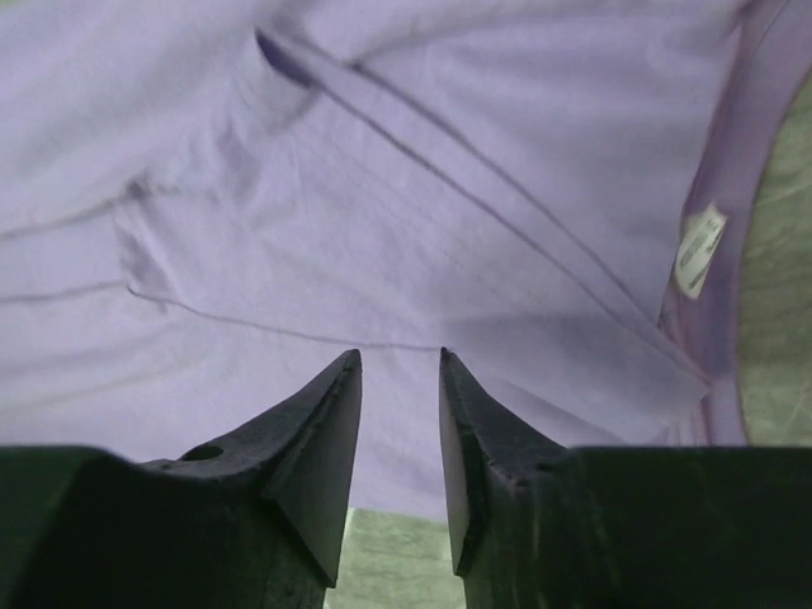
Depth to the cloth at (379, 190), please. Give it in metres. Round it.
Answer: 0.19 metres.
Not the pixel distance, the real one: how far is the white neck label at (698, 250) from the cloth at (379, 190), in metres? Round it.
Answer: 0.11 metres.
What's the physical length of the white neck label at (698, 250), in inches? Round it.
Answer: 1 inch.
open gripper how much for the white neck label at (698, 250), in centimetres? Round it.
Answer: 1 centimetre.
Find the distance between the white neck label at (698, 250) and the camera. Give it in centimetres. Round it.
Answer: 16 centimetres.
